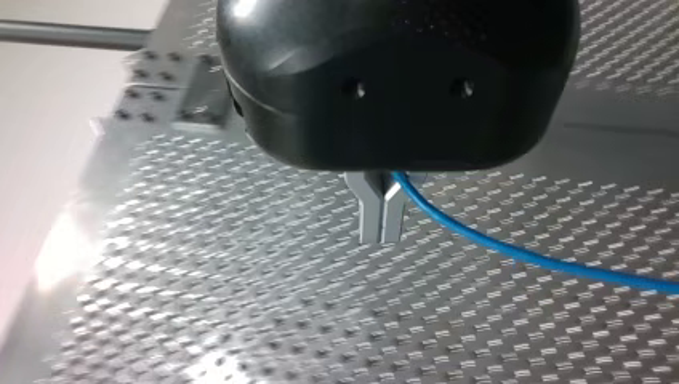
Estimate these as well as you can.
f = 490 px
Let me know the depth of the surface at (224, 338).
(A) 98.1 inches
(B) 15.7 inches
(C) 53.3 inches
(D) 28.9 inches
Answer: (B) 15.7 inches
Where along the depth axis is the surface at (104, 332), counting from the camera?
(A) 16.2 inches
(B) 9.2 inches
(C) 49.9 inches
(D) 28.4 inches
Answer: (A) 16.2 inches
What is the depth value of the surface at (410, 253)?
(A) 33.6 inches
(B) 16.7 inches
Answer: (B) 16.7 inches
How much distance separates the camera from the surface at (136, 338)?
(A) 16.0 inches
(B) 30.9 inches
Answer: (A) 16.0 inches
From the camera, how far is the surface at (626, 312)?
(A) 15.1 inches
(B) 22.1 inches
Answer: (A) 15.1 inches
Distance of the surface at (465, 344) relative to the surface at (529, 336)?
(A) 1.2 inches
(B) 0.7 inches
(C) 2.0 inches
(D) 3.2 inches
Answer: (C) 2.0 inches
